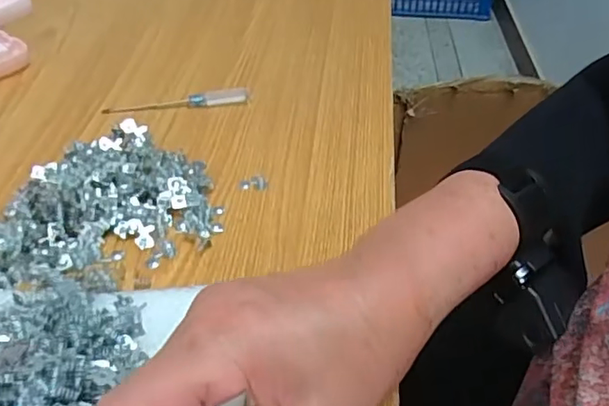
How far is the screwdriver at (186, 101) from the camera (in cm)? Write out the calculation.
Edge pixels: (102, 111), (249, 95)
True size across the view ≈ 12.6 cm
Size in the image = √((249 - 102)² + (111 - 95)²) = 148 px
Focal length ≈ 560 px
Distance from the camera = focal length × true size / size in the image = 560 × 12.6 / 148 = 47.7 cm
